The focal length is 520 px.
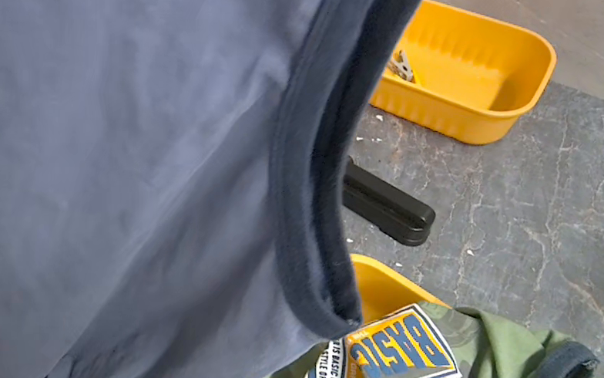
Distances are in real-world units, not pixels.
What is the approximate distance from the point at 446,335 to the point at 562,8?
22.05 inches

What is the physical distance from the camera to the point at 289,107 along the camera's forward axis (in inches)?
8.67

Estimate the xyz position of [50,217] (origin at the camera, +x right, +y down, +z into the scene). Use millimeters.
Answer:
(-116, 12, 221)

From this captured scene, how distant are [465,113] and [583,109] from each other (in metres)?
0.18

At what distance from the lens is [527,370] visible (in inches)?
18.59

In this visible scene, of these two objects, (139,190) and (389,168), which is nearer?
(139,190)

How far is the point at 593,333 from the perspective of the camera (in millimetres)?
629

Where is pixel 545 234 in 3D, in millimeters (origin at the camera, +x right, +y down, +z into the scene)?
(254, 51, 697)

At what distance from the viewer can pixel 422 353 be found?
44.1 centimetres

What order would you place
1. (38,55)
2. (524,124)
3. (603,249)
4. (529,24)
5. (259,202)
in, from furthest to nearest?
(529,24)
(524,124)
(603,249)
(259,202)
(38,55)

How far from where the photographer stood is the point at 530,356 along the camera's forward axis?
18.85 inches

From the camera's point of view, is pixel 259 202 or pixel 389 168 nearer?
pixel 259 202

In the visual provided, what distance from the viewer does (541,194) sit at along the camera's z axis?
73.1 cm

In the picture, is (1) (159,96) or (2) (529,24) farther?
(2) (529,24)

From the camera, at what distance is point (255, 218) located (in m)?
0.25

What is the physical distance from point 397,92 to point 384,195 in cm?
16.0

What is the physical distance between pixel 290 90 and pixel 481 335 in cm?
33.1

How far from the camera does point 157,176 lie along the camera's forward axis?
0.22 meters

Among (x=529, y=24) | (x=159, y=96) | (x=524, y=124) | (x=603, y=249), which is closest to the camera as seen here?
(x=159, y=96)

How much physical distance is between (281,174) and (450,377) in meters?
0.27

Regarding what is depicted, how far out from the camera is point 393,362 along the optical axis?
1.404ft

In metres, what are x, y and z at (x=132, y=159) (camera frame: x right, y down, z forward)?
(-0.074, -0.013, 0.219)

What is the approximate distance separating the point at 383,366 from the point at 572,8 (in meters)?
0.62
